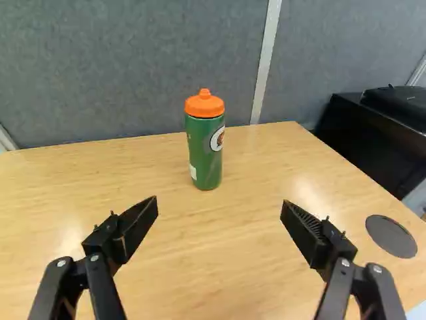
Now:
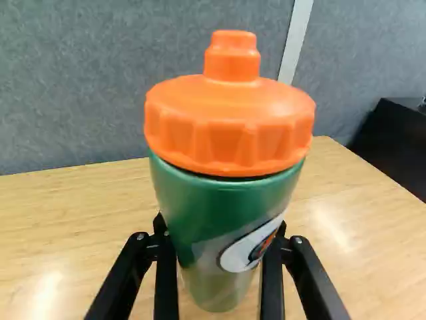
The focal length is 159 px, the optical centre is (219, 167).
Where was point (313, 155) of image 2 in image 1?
[280, 132]
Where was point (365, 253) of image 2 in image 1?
[293, 175]
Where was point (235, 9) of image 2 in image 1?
[227, 42]
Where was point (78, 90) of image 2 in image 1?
[136, 89]
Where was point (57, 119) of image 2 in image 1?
[121, 106]
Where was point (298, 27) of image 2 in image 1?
[267, 50]
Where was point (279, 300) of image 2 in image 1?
on the gripper
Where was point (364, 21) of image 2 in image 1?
[312, 43]
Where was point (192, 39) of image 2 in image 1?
[203, 59]
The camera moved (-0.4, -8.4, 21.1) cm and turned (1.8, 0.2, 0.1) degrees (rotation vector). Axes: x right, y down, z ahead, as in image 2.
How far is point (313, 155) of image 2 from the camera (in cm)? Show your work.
In image 1: (280, 132)
Lens distortion: small
Without the rotation = (280, 132) rotated by (-1.8, -0.2, -0.1) degrees = (279, 137)
Disparity in x = 279 − 313 = -34 px
Pixels from centre = 279 − 219 = 60 px
Depth = (focal length × move right − pixels from centre × move ahead) / disparity = (159 × (-0.4) − 60 × 21.1) / (-34) = (-63.6 − 1266) / (-34) = -1329.6 / (-34) = 39.1 cm
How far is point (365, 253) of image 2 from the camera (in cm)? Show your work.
In image 1: (293, 175)
Lens distortion: small
Without the rotation = (293, 175) rotated by (-1.8, -0.2, -0.1) degrees = (292, 180)
Disparity in x = 292 − 365 = -73 px
Pixels from centre = 292 − 219 = 73 px
Depth = (focal length × move right − pixels from centre × move ahead) / disparity = (159 × (-0.4) − 73 × 21.1) / (-73) = (-63.6 − 1540.3) / (-73) = -1603.9 / (-73) = 22.0 cm
